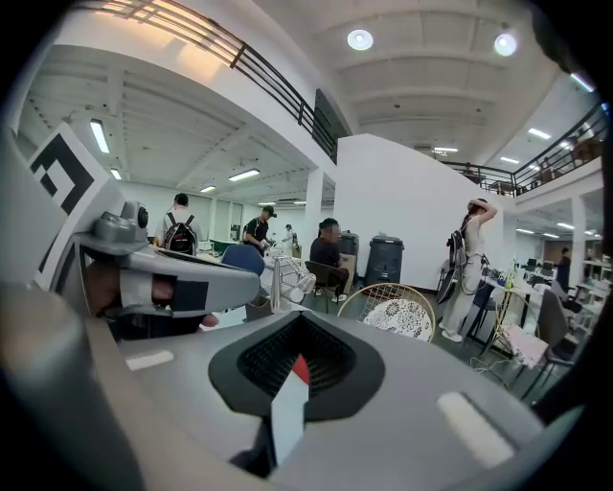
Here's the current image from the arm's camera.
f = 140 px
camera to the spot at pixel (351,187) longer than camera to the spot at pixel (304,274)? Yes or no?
Yes
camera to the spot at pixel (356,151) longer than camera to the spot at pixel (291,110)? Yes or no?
Yes
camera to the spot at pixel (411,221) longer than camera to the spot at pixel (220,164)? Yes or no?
No
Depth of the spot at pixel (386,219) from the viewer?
About 9.0 ft
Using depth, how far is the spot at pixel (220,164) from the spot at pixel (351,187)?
About 10.8 ft
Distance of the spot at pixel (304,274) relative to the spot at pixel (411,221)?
About 9.7 ft
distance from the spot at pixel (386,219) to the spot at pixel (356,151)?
About 6.0 ft
